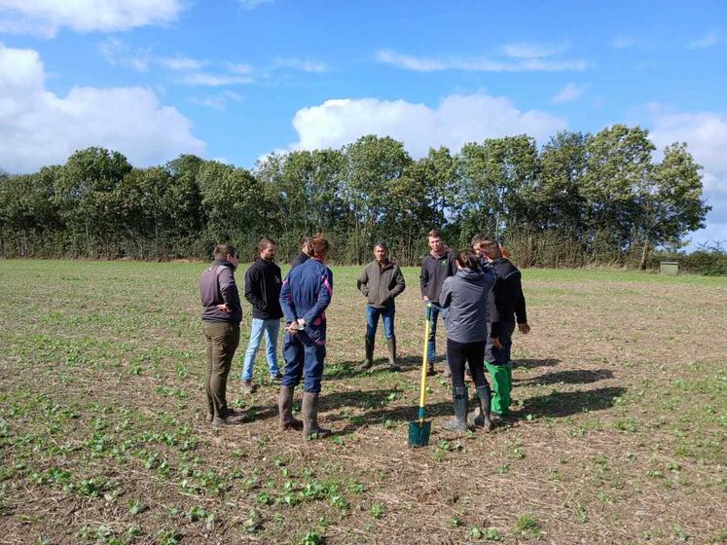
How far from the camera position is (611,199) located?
130 ft

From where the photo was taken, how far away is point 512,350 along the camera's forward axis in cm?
1058

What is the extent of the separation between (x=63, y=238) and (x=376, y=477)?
5128 cm

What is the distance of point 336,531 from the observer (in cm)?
412

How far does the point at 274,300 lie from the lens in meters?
7.79

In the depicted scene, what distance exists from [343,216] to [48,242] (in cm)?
2697

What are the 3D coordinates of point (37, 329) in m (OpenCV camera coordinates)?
(-7.18, 1.25, 11.95)

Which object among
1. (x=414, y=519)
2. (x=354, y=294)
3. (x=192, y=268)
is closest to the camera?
(x=414, y=519)

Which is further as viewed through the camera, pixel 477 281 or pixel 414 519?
pixel 477 281

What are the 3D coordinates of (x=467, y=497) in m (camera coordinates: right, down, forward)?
(0.89, 1.93, 4.65)

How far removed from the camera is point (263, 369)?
9.04 m

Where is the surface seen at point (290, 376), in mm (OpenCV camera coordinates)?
(-815, 1158, 6062)

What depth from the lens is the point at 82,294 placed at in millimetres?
18750

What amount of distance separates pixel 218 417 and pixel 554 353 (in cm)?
679

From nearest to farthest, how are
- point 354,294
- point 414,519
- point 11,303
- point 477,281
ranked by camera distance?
point 414,519 < point 477,281 < point 11,303 < point 354,294

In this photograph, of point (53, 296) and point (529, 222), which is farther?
point (529, 222)

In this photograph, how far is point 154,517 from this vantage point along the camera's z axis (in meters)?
4.29

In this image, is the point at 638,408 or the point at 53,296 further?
the point at 53,296

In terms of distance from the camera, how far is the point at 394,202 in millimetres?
43562

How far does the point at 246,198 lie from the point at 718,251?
34.0 m

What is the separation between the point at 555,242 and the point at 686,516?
37868 millimetres

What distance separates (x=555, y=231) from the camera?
41.2 metres

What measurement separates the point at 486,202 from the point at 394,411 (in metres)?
37.0
